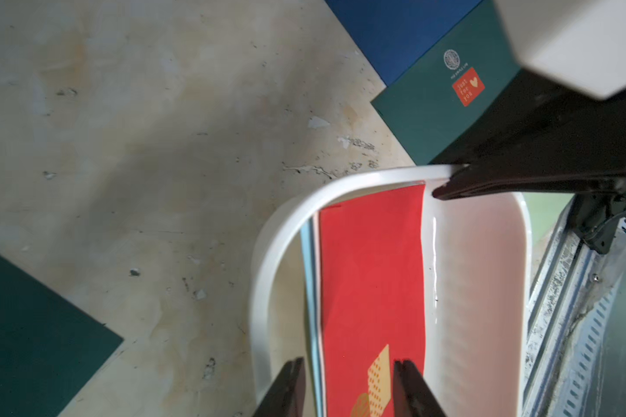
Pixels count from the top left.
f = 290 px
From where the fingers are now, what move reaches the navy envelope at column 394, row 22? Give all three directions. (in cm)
4.1cm to the right, then 11.3cm up, then 28.4cm forward
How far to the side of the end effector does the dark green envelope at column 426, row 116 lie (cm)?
7.4cm to the right
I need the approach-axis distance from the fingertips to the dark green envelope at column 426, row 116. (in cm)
roughly 24.7cm
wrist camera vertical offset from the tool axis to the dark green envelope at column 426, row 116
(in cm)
3.1cm up
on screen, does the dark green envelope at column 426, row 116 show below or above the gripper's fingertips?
above
